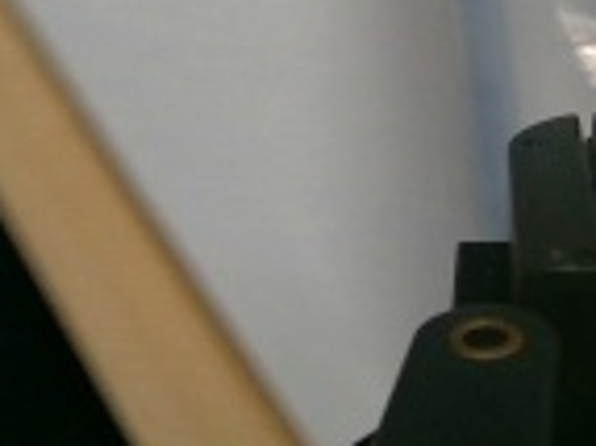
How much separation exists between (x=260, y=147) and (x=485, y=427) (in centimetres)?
18.1

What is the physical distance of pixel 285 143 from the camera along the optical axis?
238 mm

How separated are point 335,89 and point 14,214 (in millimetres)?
89

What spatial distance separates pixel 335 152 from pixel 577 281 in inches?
6.25

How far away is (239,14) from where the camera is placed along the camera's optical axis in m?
0.259

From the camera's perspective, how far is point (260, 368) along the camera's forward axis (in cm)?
21.7

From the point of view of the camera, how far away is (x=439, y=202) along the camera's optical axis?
22.0 centimetres

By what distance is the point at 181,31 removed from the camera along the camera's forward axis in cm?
26.1

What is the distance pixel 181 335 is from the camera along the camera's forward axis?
0.750 ft

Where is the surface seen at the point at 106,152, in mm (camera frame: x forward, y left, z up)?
(253, 48, 19)

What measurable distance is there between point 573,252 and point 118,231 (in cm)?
18.0

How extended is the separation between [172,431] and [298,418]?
2.9 centimetres

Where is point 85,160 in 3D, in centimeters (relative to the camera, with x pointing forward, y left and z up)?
(25.8, 5.4, 1.7)

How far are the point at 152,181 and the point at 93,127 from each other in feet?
0.084

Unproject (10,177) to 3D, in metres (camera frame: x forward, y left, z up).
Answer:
(0.263, 0.073, 0.013)

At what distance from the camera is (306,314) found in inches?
8.59

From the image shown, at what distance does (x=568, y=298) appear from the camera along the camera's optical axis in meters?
0.077

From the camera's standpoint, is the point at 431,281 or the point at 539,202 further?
the point at 431,281

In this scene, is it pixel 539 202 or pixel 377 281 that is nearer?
pixel 539 202

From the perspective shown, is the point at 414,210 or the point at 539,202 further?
the point at 414,210

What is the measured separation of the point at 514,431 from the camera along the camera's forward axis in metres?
0.062
